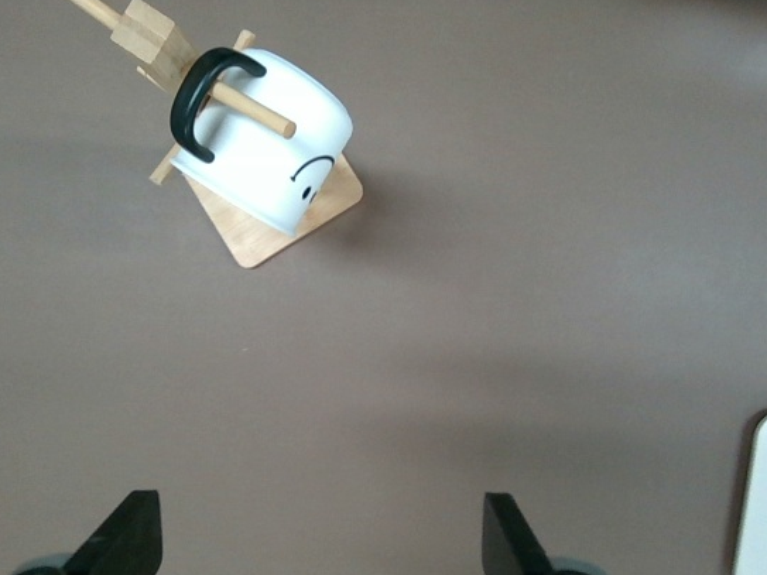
the cup at 271,157 sideways distance from gripper ... Left by 40 millimetres.
tool tip to the wooden rack at 144,38 ... 245 millimetres.
TCP to the cup at 271,157 along tool axis ... 171 millimetres.
the cup at 271,157 above/below tool axis (wrist cam) ... Up by 141 millimetres.
